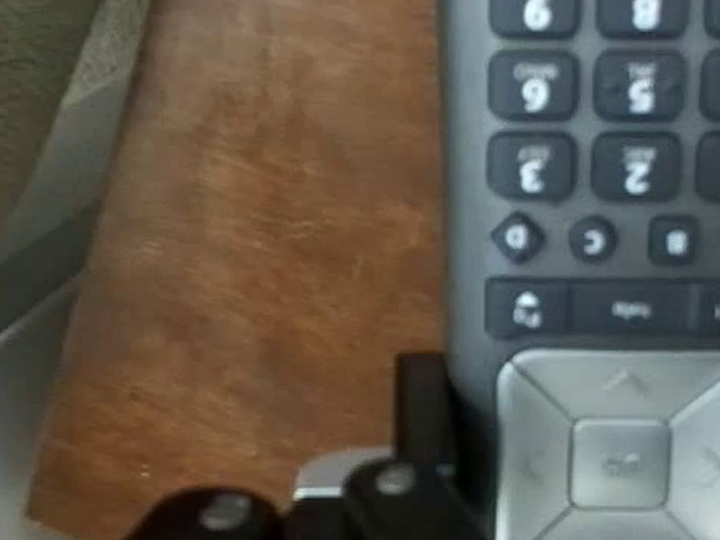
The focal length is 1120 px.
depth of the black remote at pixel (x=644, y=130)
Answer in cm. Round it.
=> The estimated depth of the black remote at pixel (x=644, y=130) from the camera is 14 centimetres.
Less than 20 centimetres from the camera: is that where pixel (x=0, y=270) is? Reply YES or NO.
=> NO
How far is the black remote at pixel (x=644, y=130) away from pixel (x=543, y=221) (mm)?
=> The distance from the black remote at pixel (x=644, y=130) to pixel (x=543, y=221) is 17 millimetres.
